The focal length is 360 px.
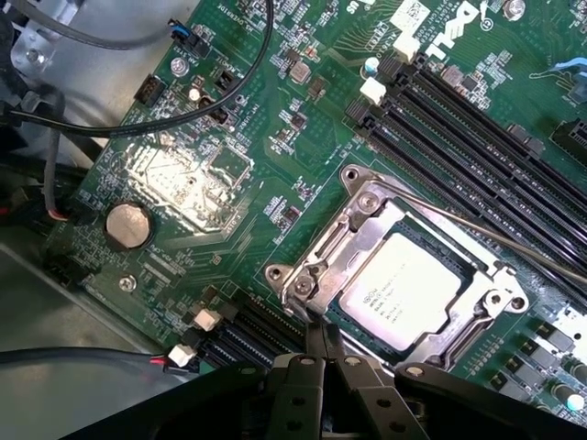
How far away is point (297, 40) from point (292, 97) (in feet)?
0.077

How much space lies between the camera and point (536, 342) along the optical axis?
160mm

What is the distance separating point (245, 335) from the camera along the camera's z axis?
0.165m

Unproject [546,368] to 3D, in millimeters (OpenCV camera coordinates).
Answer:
(112, 64, 158)

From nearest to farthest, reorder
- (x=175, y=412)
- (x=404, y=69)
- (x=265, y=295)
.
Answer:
(x=175, y=412) → (x=404, y=69) → (x=265, y=295)

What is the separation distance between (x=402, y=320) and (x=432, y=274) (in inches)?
0.93

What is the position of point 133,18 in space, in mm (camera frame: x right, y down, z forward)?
(-75, -97, 168)

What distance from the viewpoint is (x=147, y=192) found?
164 millimetres

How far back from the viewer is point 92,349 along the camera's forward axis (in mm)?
143

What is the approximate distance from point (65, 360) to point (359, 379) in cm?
11.8

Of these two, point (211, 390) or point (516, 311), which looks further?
point (516, 311)

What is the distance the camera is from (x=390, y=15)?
0.486ft

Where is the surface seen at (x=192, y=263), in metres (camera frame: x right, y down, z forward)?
(-0.047, 0.018, 0.167)

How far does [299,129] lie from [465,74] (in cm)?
7.3

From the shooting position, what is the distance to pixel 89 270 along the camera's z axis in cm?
17.0

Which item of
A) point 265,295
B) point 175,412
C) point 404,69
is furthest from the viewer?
point 265,295

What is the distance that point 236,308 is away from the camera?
0.481 ft

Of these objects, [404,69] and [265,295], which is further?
[265,295]

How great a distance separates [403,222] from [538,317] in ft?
0.250

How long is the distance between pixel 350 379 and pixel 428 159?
9.9cm

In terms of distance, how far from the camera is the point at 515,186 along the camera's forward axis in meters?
0.149

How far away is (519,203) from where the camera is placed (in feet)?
0.504

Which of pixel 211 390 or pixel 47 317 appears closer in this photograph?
pixel 211 390
